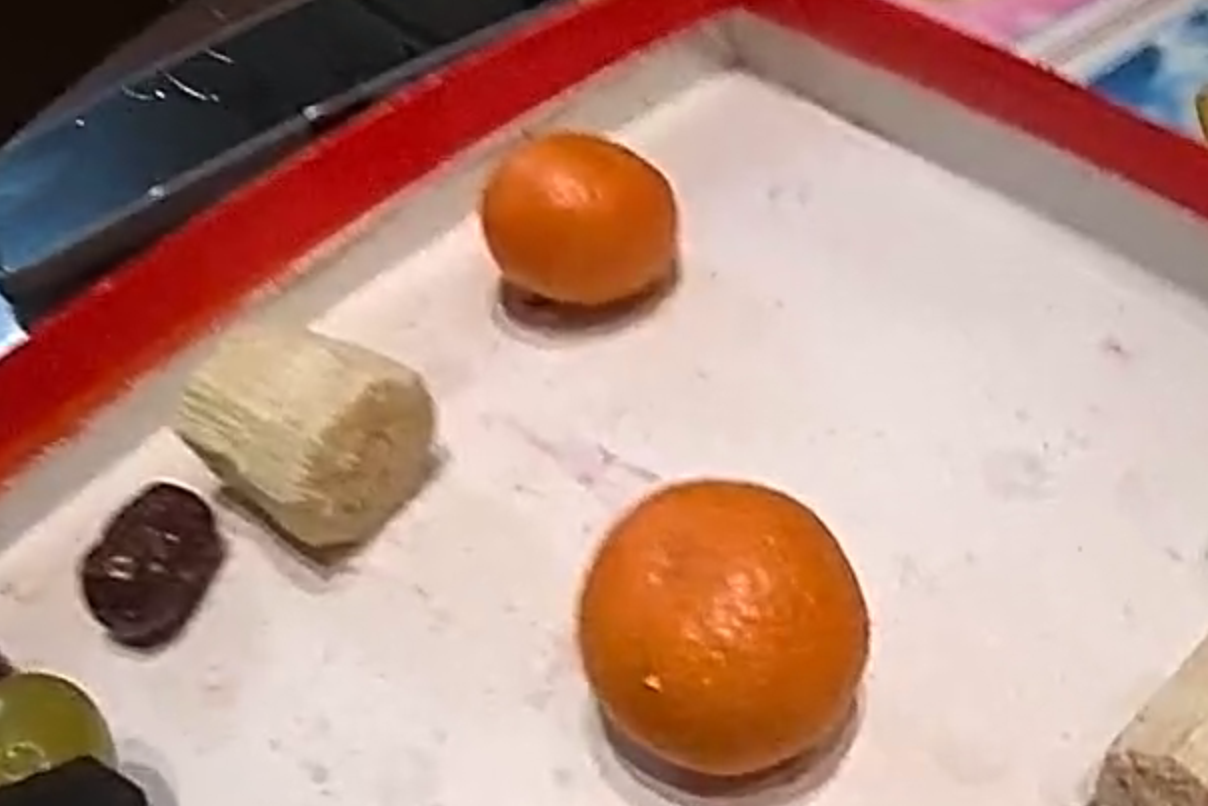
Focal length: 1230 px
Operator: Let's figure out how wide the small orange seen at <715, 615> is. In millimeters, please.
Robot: roughly 34 mm
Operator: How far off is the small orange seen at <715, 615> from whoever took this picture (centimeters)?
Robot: That's 14 cm.
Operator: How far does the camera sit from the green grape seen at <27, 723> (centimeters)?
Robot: The depth is 14 cm.
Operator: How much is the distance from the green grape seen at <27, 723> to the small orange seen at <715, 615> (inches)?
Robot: Looks like 3 in.
